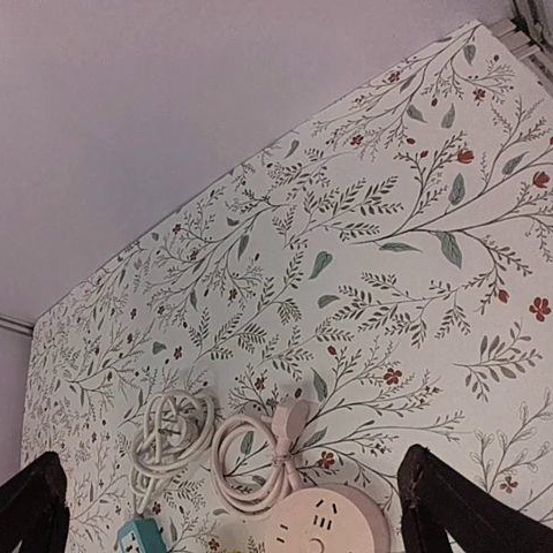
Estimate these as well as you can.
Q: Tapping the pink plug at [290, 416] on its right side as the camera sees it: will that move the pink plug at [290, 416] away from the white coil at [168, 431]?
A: No
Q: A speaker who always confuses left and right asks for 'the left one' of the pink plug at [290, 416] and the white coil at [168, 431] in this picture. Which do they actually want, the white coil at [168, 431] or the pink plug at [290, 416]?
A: The pink plug
